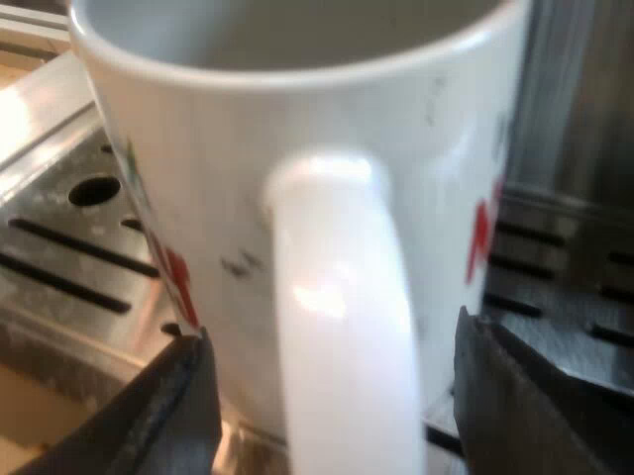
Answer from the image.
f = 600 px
How far is pixel [560, 296] from where the picture was taken in centimetres? Just the number. 17.5
Checking: how far is pixel [33, 115] from my camera right now in centimetres? Just the number. 27.0
Report the depth value at pixel [62, 156]. In centimetres, please. Just the number. 24.2
For this image, determine the depth of pixel [19, 182]. In centimetres, please. Just the number. 23.0
Depth of pixel [580, 259] from the viewer in centimetres? Just the number. 18.6
which of pixel [63, 172] and pixel [480, 329] does the camera see from farther away pixel [63, 172]
Could you tell me how far apart pixel [560, 296] and pixel [480, 329] really are in centimetres? Just the number. 7.9
